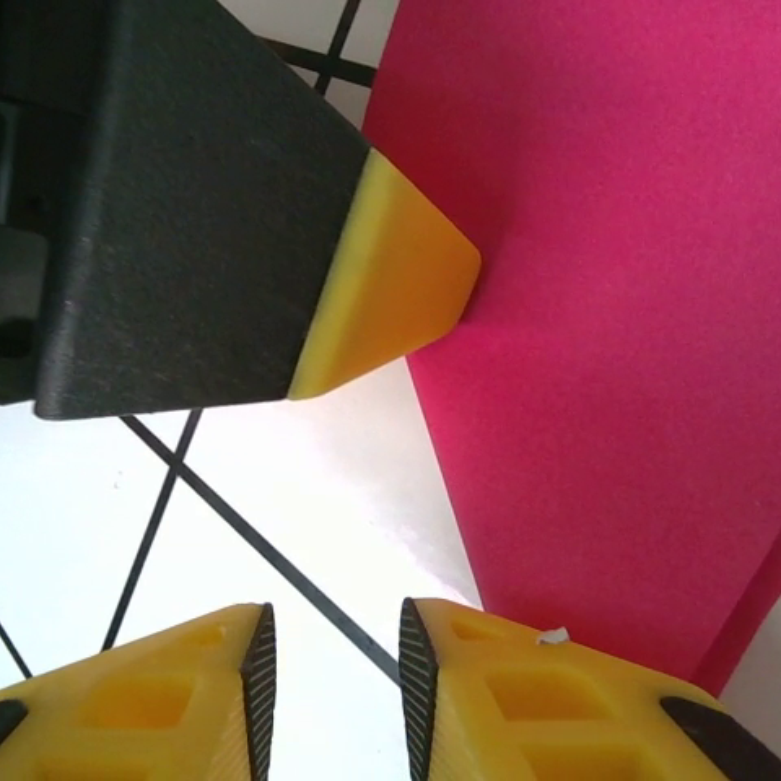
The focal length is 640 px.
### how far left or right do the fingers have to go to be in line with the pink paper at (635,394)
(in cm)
4.5 to the right

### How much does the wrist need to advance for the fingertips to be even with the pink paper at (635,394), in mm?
20

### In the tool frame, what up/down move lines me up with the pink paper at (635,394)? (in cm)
2.9 up

